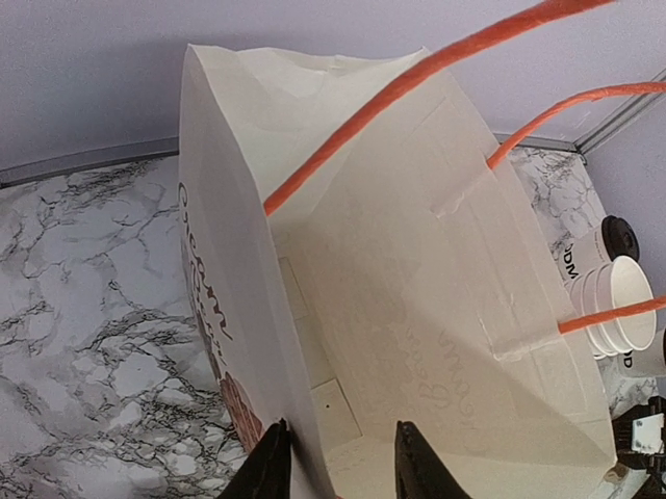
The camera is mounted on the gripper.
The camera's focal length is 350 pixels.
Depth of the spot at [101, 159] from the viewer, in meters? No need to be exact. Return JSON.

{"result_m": 0.35}

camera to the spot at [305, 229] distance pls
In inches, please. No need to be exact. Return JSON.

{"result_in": 12}

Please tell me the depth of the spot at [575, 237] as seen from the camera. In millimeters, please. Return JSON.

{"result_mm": 528}

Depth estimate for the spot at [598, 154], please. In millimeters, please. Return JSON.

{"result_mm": 638}

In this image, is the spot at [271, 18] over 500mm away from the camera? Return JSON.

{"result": false}

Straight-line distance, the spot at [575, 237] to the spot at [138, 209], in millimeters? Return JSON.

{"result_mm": 669}

